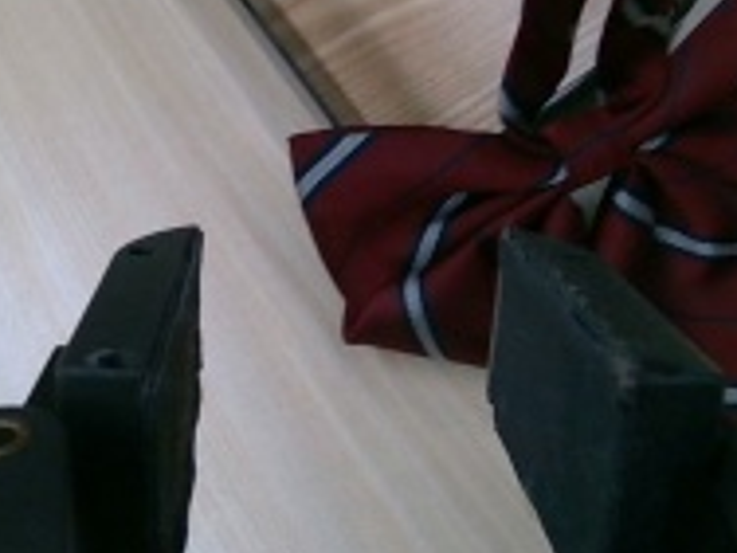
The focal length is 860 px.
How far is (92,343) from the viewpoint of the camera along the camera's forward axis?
0.242 feet

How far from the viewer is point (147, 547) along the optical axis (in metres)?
0.074

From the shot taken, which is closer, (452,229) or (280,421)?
(452,229)

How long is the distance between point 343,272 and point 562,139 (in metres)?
0.059

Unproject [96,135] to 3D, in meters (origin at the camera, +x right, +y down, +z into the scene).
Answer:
(-0.084, -0.044, 0.253)

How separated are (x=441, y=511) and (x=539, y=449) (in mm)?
135

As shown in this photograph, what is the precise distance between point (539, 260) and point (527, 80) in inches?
4.12

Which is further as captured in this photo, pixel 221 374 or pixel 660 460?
pixel 221 374

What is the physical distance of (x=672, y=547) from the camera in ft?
0.254

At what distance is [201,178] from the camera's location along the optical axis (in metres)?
0.246

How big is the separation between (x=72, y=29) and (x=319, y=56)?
86mm

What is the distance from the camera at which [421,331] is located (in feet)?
0.680

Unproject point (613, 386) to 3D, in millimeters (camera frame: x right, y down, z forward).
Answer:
(20, 9, 74)

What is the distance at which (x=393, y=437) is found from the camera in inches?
8.84

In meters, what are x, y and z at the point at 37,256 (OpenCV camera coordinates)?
(-0.099, -0.006, 0.246)

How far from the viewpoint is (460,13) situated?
0.783 feet

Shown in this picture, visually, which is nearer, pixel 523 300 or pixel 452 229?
pixel 523 300

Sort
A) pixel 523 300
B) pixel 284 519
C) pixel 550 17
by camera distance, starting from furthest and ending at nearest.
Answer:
1. pixel 284 519
2. pixel 550 17
3. pixel 523 300

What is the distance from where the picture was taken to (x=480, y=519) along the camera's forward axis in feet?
0.715

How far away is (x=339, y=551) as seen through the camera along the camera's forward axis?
219 mm

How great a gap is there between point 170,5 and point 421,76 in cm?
8.6

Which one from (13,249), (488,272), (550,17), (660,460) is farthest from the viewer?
(13,249)

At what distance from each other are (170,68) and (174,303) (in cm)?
19.0
